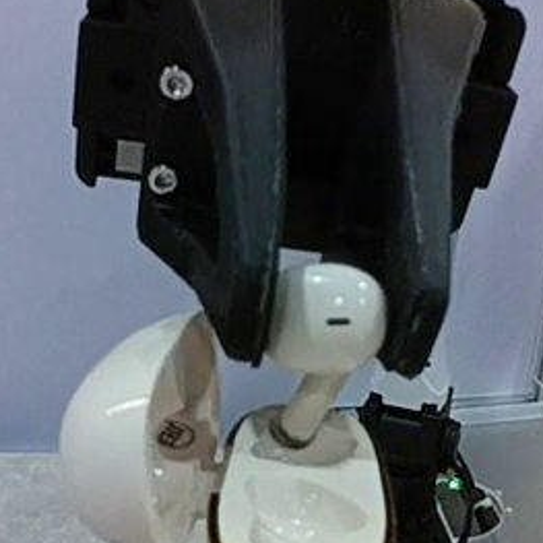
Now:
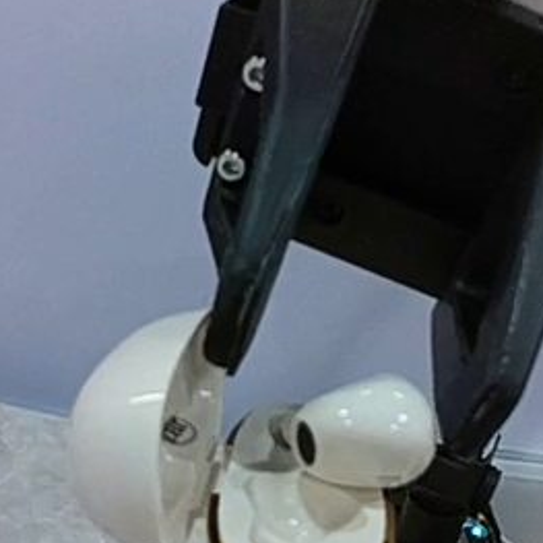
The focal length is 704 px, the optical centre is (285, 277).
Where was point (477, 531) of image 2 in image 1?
[454, 484]
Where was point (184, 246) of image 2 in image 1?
[110, 261]
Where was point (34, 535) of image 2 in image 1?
out of view
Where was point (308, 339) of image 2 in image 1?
hidden
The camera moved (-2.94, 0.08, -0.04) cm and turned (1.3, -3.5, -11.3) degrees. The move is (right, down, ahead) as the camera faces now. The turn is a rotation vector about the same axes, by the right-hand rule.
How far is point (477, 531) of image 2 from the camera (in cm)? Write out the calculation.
Same point in image 1: (454, 484)
Lens distortion: too large to triangulate
Depth ≈ 67.2 cm
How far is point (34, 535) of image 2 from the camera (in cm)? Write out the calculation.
Same point in image 1: out of view, so can't triangulate
Depth ≈ 57.7 cm
